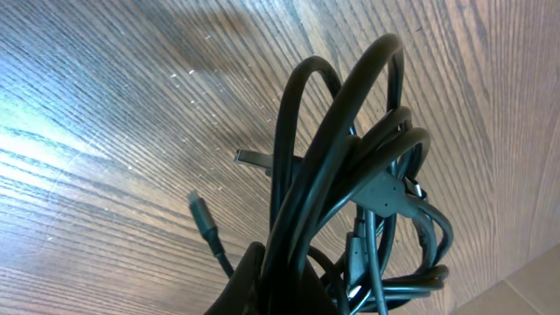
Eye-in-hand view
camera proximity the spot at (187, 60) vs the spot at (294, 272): The spot at (294, 272)
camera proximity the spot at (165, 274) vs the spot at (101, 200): The spot at (101, 200)
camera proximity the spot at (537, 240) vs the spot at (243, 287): The spot at (243, 287)
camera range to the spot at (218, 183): 23.0 cm
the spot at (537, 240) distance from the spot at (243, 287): 83.7 cm
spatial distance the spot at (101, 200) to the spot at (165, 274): 10.8 cm
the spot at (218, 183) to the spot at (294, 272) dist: 16.5 cm
